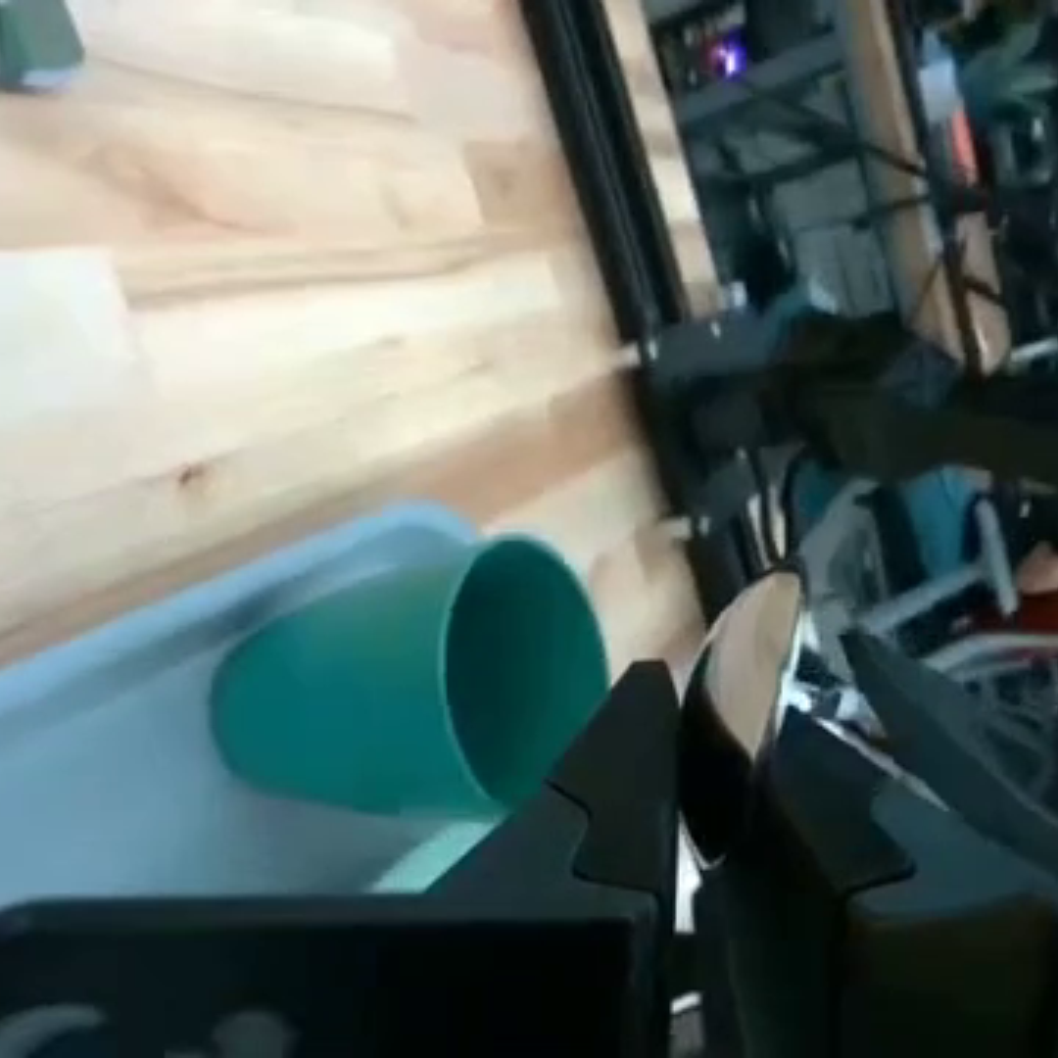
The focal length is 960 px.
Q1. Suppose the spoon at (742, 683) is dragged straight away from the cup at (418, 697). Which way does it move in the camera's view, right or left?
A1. Right

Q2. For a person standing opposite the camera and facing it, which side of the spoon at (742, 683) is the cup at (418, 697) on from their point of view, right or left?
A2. Right

